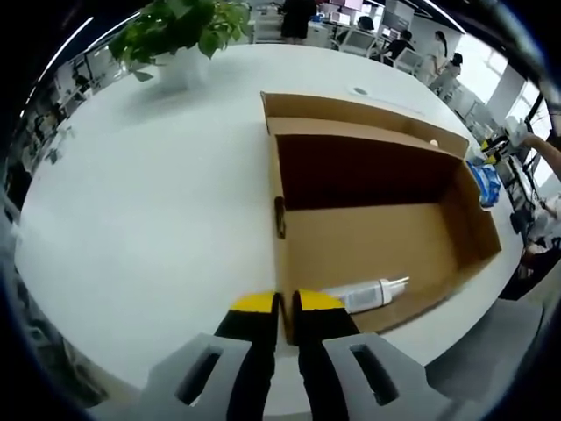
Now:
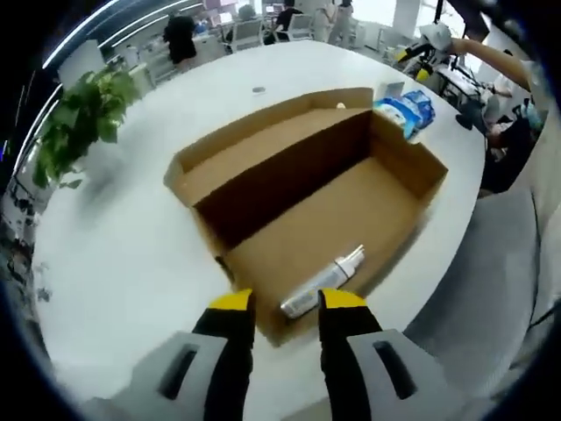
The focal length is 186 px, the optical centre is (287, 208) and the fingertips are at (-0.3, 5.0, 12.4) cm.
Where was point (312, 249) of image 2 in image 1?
[360, 256]
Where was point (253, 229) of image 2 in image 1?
[315, 205]
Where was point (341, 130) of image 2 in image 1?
[431, 160]
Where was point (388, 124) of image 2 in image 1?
[471, 180]
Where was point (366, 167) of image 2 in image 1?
[430, 212]
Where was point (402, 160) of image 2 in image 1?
[465, 221]
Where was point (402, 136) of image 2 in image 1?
[478, 199]
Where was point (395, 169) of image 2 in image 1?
[453, 228]
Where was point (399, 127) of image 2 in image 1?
[478, 189]
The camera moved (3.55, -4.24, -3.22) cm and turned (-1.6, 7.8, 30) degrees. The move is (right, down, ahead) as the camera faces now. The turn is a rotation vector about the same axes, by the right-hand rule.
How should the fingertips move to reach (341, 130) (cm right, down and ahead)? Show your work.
Match in image 1: (431, 160)
Lens distortion: too large to triangulate
Estimated depth ≈ 23.4 cm
Right of the camera ≈ 7.5 cm
Down from the camera ≈ -10.9 cm
From the fingertips = (right, down, depth) - fingertips = (7.5, -10.9, 23.4) - (-0.3, 5.0, 12.4) = (7.8, -15.9, 11.0) cm
If I closed now, would that point be between the fingertips? no
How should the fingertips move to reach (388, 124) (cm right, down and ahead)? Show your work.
Match in image 1: (471, 180)
Lens distortion: too large to triangulate
Estimated depth ≈ 22.9 cm
Right of the camera ≈ 15.3 cm
Down from the camera ≈ -12.8 cm
From the fingertips = (right, down, depth) - fingertips = (15.3, -12.8, 22.9) - (-0.3, 5.0, 12.4) = (15.6, -17.8, 10.5) cm
If I closed now, would that point be between the fingertips? no
